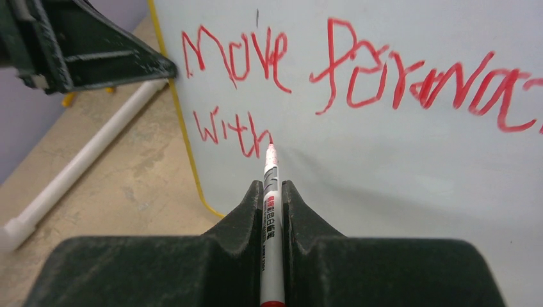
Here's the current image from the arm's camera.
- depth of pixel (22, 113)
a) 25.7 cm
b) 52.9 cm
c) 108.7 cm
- b) 52.9 cm
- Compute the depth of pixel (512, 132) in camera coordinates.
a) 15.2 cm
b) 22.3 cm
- a) 15.2 cm
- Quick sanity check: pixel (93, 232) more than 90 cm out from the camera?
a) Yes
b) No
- b) No
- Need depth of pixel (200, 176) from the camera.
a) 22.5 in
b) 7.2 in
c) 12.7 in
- c) 12.7 in
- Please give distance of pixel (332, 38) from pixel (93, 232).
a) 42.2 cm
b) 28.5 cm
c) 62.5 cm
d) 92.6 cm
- a) 42.2 cm
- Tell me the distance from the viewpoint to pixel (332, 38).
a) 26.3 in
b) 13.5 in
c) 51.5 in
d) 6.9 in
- d) 6.9 in
